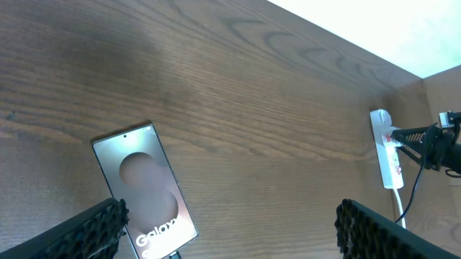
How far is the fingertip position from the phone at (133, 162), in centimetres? Distance is 22.9 cm.
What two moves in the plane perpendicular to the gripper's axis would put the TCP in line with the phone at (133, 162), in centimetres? Go 12.2 cm to the left and 9.1 cm down.
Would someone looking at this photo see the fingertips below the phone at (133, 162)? Yes.
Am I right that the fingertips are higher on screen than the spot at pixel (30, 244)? Yes.
